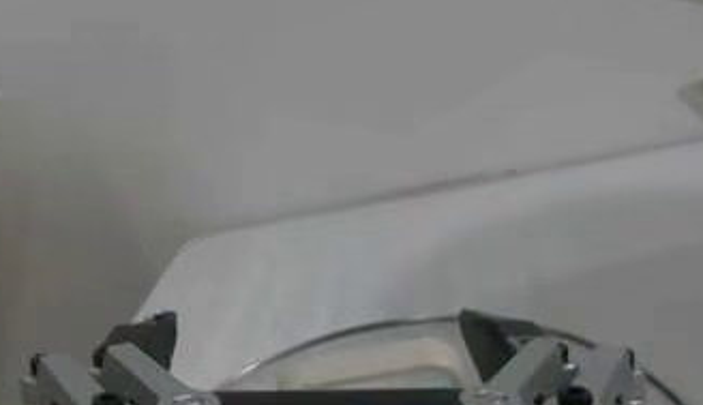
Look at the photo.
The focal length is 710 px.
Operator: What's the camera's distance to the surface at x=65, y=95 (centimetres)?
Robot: 68.6 centimetres
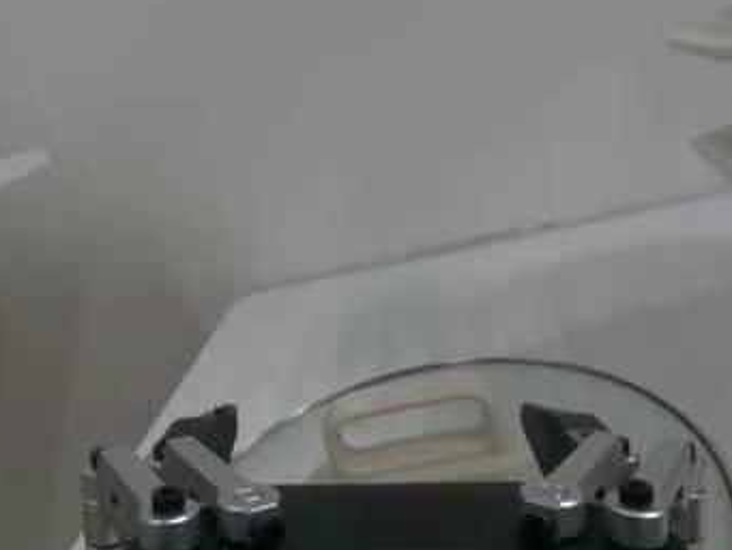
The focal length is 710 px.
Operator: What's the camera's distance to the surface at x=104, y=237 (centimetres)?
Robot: 75.7 centimetres
